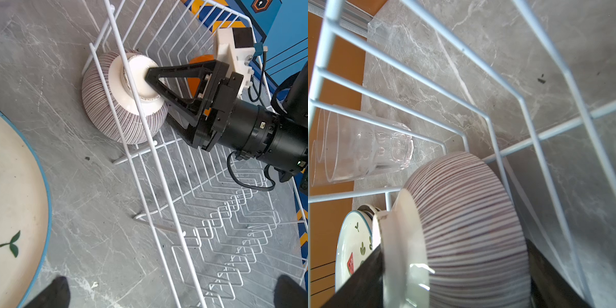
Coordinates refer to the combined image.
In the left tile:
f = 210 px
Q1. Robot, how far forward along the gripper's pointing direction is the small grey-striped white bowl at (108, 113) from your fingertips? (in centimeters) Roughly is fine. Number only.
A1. 19

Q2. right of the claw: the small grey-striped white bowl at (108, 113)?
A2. no

